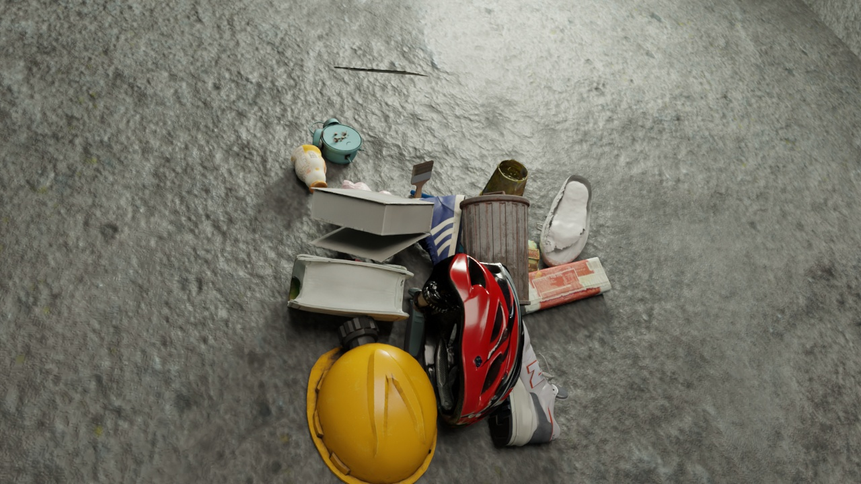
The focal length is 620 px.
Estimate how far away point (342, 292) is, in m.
0.998
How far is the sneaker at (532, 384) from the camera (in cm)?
105.9
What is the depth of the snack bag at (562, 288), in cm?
124.0
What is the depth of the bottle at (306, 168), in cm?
125.5
